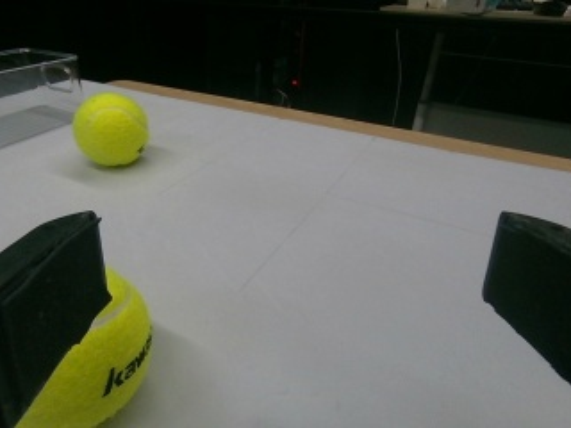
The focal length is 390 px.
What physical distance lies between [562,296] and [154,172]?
32.7cm

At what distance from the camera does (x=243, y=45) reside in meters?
1.43

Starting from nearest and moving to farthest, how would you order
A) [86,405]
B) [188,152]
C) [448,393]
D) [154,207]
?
[86,405] → [448,393] → [154,207] → [188,152]

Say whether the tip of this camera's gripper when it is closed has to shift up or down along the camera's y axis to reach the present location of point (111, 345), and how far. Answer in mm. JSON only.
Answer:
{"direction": "down", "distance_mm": 40}

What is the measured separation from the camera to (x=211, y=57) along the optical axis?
1492mm

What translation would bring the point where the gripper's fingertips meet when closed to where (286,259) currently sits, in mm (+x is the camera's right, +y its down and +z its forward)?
(-2, 23, 142)

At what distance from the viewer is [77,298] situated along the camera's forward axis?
73mm

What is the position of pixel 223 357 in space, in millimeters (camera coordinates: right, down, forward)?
(-30, 70, 188)

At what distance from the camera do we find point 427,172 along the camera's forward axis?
37.8cm

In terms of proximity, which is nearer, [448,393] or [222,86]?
[448,393]

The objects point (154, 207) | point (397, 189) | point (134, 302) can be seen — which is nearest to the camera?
point (134, 302)

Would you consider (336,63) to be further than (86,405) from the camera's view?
Yes

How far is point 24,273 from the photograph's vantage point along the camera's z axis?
0.194 feet

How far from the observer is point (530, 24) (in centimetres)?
98.4

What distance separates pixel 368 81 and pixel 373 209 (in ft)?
4.83

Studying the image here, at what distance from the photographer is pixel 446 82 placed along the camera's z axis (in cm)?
152.7

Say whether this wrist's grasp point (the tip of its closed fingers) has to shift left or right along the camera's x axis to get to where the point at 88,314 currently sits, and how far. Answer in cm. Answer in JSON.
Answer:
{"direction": "left", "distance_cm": 4.3}

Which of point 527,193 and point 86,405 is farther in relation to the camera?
point 527,193

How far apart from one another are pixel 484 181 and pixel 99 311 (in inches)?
14.48

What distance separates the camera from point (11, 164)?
0.34 m

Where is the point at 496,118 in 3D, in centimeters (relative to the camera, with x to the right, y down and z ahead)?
(79.5, -36.1, 150.8)

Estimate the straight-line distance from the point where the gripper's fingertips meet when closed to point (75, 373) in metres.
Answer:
0.09

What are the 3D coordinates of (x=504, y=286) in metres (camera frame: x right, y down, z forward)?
(0.048, 0.016, 0.088)

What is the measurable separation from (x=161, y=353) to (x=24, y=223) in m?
0.17

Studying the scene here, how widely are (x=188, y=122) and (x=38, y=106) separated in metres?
0.16

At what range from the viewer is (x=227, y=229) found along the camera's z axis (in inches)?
10.98

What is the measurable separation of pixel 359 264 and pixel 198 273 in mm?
103
